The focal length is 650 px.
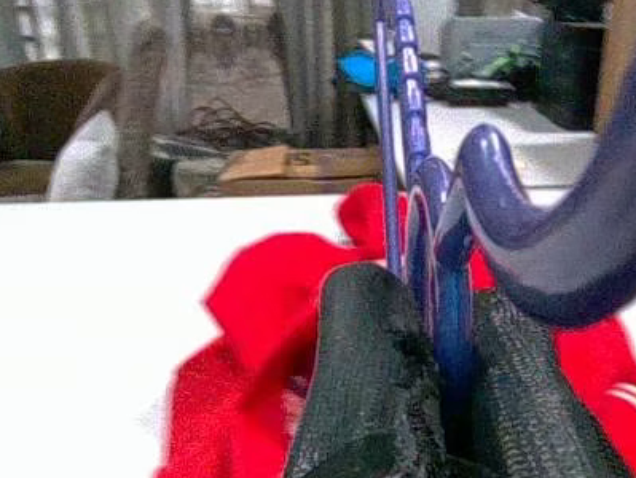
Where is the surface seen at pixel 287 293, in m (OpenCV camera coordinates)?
(-0.017, 0.031, 0.366)

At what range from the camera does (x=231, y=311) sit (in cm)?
36.8

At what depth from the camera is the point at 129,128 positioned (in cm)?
136.9

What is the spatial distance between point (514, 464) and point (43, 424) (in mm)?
393

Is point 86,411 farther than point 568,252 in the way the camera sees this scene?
Yes

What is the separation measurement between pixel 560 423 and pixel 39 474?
0.36 meters

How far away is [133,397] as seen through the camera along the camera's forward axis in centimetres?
41.5

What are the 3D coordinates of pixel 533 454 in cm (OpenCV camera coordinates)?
(2.0, 2.0, 5.8)

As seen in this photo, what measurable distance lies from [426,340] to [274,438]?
237 millimetres

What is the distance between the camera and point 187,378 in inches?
15.69

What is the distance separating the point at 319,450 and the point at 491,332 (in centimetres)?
2.5

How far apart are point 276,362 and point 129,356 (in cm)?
19.2

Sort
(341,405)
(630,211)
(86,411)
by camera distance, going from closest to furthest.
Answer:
(630,211) → (341,405) → (86,411)

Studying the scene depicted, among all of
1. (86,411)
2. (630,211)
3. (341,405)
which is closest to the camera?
(630,211)

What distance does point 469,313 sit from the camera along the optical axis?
75mm

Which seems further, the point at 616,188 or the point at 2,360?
the point at 2,360

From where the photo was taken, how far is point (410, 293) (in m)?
0.08

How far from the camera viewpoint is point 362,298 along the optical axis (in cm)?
7.9

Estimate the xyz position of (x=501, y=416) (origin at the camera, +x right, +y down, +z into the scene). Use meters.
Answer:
(0.018, 0.018, 0.063)

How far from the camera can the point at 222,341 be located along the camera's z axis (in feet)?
1.33

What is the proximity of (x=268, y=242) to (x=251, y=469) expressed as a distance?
0.15 metres

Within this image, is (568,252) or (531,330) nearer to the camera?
(568,252)

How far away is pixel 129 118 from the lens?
1366 mm
